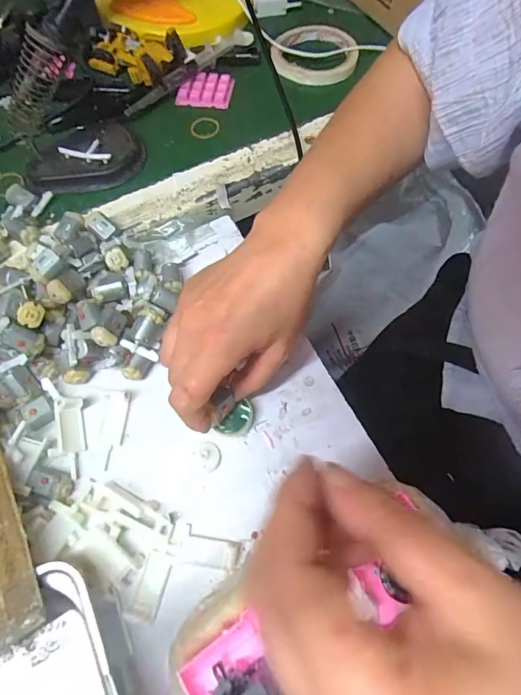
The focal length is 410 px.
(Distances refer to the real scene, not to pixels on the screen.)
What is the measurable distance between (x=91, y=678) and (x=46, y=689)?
26 millimetres

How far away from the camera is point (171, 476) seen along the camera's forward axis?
30.1cm

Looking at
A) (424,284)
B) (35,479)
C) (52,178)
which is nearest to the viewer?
(35,479)

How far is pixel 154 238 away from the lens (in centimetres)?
38.0

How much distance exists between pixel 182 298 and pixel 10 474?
0.553ft

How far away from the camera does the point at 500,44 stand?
0.238 m

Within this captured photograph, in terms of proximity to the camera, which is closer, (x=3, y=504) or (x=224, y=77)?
(x=3, y=504)

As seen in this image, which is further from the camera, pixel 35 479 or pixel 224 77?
pixel 224 77

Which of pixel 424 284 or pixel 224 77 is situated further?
pixel 424 284

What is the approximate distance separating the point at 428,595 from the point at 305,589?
3.8 centimetres

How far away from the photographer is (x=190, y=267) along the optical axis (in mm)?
373

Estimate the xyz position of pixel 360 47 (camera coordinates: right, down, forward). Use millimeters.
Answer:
(115, -344, 470)

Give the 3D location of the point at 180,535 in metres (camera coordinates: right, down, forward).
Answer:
(-0.055, 0.131, 0.285)

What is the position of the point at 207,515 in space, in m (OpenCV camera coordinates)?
(-0.038, 0.119, 0.291)

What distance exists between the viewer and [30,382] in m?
0.314

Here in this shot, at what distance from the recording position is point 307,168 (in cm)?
29.4

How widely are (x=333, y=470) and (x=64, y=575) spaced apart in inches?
7.57

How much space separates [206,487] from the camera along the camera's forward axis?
29.7 cm

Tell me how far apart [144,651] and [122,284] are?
0.259m

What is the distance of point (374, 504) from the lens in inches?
5.53

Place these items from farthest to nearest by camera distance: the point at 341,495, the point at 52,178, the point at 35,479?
1. the point at 52,178
2. the point at 35,479
3. the point at 341,495

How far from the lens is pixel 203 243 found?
381 mm

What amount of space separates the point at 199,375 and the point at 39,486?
151 mm
